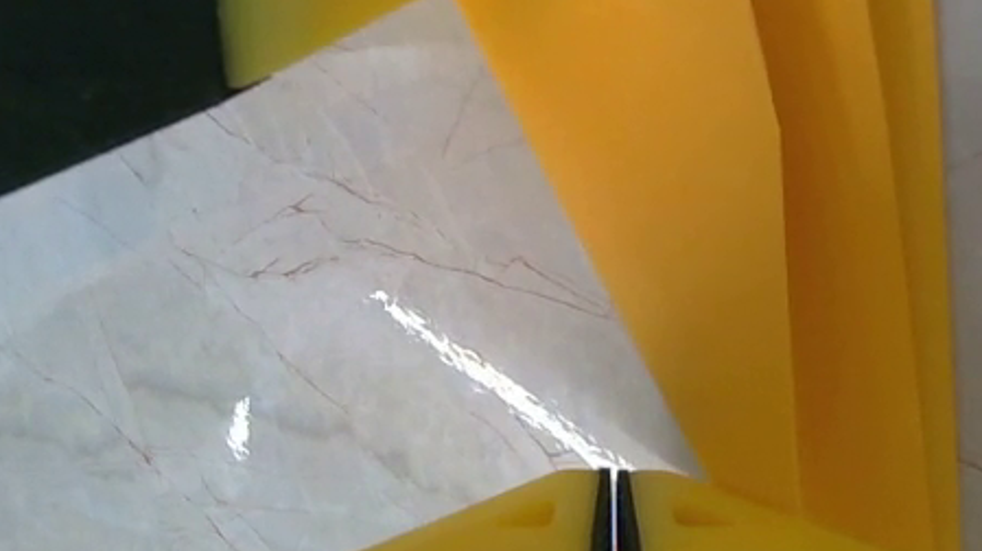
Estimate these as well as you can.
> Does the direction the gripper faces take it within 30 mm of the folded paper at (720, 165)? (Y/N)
N
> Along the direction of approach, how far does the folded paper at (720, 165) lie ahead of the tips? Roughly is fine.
About 6 mm, forward only.
